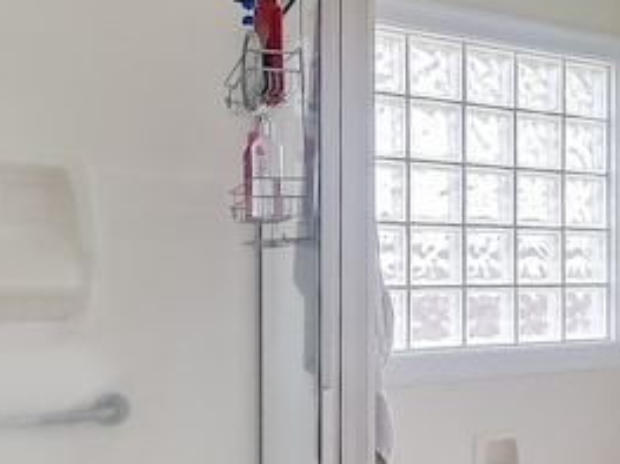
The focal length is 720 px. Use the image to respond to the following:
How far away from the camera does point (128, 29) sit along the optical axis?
186 centimetres

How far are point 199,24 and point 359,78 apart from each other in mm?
760

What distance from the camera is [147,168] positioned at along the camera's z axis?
6.00 ft

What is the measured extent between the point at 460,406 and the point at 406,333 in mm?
271

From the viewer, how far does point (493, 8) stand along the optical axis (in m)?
2.11

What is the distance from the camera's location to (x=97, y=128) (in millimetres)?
1826

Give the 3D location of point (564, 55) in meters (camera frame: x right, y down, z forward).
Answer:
(0.80, -0.55, 2.21)

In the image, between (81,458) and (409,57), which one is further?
(409,57)

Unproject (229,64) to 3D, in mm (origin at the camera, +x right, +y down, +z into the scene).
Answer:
(-177, -396, 1861)

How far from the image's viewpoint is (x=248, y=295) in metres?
1.79

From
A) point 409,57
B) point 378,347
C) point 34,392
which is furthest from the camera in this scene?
point 409,57

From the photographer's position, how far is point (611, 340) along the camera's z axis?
220 cm

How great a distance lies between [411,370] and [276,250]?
2.05 feet

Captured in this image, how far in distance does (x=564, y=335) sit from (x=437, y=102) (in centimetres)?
84

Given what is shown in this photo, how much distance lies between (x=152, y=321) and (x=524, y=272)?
111 centimetres

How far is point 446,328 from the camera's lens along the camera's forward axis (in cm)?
208

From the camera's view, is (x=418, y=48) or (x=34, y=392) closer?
(x=34, y=392)

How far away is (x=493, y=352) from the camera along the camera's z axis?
2.06 metres

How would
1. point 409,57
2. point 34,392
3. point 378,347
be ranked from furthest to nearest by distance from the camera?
point 409,57, point 34,392, point 378,347

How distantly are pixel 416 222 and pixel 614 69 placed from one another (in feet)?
2.85

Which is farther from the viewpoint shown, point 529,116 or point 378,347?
point 529,116

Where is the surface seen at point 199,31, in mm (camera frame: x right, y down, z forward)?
(-249, -473, 1878)

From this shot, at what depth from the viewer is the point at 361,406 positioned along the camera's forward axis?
3.95 ft
